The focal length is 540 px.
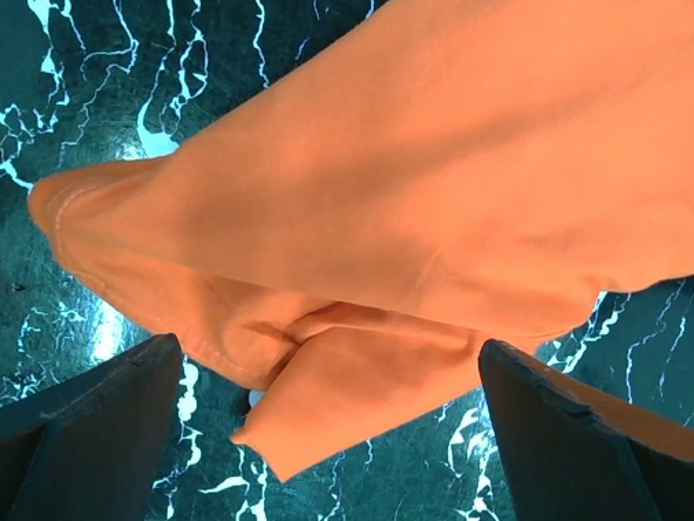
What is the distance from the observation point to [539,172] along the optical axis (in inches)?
8.11

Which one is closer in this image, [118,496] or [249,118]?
[118,496]

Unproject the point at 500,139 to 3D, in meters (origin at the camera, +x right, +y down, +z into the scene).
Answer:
(0.057, -0.045, 0.202)

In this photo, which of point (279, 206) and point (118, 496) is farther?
point (279, 206)

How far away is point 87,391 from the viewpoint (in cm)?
9.7

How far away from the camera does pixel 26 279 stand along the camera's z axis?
0.224 m

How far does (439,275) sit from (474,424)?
11.2 centimetres

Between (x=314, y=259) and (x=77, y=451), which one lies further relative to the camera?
(x=314, y=259)

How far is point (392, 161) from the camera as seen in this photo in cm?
19.7

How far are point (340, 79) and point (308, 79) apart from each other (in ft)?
0.037

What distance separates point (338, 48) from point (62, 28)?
4.31 inches

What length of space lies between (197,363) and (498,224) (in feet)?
0.477

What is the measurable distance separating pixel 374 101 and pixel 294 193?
0.044 metres

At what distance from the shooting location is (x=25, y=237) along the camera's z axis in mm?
221

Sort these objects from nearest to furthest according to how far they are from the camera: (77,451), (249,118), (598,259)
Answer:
(77,451)
(249,118)
(598,259)

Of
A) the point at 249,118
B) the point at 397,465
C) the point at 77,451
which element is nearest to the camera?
the point at 77,451

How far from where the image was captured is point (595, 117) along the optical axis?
20.9 cm

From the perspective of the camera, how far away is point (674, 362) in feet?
0.939

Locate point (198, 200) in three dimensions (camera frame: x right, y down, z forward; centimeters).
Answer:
(-5.2, -2.1, 18.9)

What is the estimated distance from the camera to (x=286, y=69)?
22.6 centimetres

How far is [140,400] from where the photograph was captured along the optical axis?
0.384 feet

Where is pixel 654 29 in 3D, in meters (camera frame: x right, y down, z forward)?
(0.119, -0.089, 0.211)
